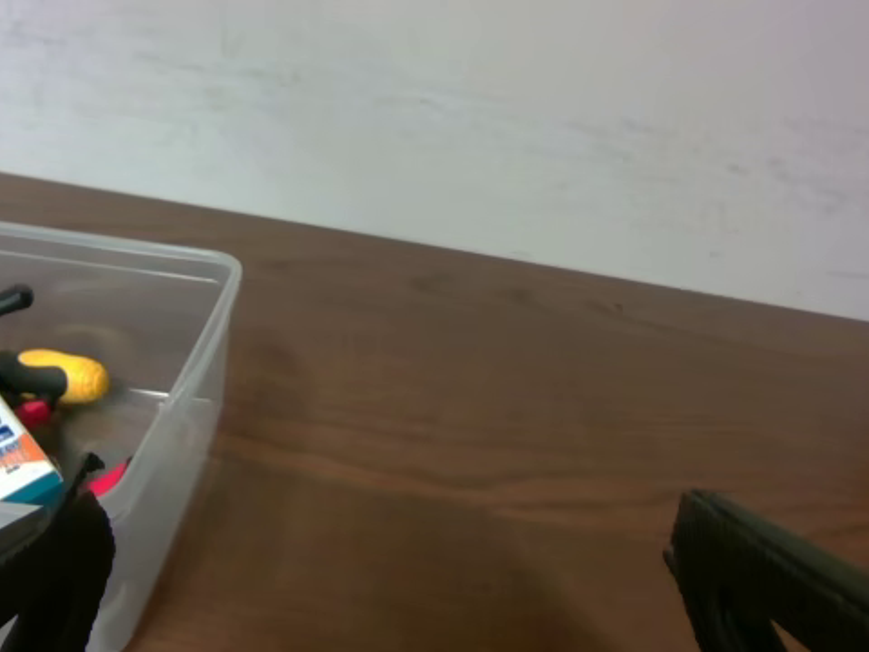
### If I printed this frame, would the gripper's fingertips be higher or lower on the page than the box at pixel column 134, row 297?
lower

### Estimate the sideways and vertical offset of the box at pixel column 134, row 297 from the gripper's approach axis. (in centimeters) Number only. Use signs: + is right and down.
[-14, 5]

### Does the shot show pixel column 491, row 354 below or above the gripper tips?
above

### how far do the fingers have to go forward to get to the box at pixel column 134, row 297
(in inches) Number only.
9

